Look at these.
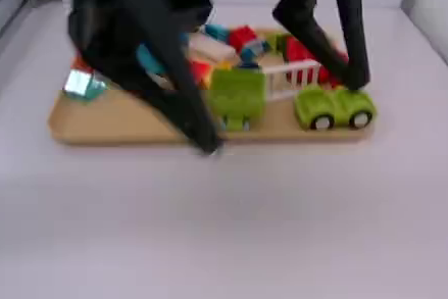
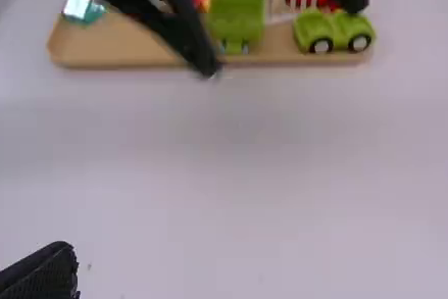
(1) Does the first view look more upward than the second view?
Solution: yes
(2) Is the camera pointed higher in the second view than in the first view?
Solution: no
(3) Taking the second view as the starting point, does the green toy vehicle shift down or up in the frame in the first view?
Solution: down
